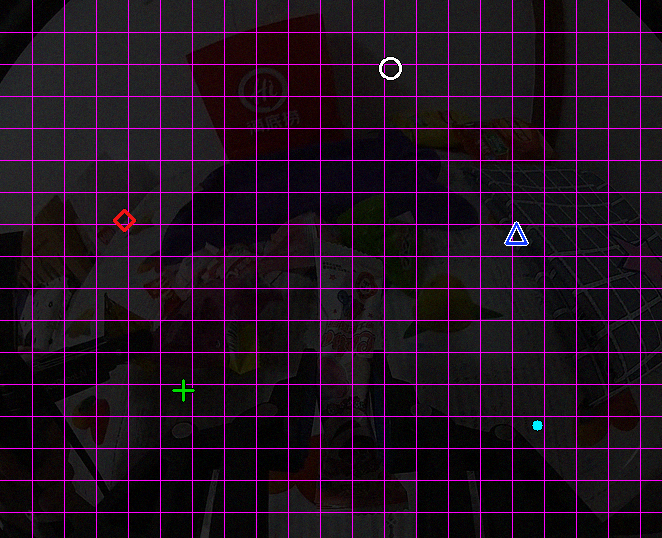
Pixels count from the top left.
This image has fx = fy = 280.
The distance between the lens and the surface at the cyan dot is 5.1in.
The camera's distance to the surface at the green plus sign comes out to 7.9in.
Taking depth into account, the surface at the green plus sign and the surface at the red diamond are 23.2in apart.
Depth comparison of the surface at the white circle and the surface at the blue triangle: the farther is the surface at the white circle.
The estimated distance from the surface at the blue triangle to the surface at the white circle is 17.1in.
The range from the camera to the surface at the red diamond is 22.1in.
